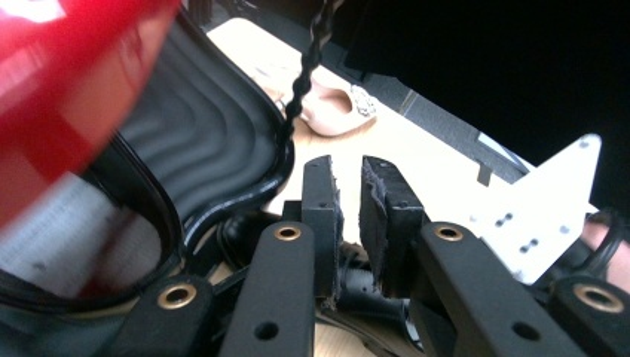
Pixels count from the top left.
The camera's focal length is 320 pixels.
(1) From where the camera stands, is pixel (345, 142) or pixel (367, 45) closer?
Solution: pixel (345, 142)
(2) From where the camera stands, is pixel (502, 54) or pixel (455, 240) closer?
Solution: pixel (455, 240)
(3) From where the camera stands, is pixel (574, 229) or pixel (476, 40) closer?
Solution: pixel (574, 229)
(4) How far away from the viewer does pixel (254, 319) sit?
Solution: around 0.053m
